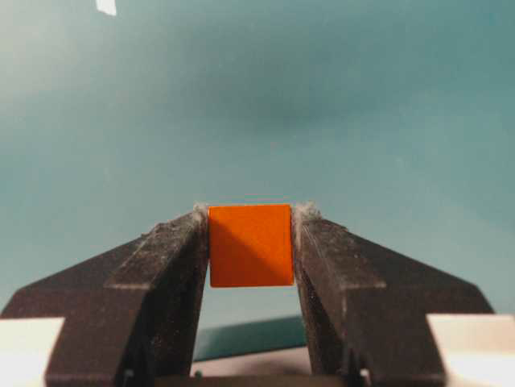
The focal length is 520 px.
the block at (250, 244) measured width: 1 in
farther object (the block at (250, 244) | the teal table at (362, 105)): The teal table
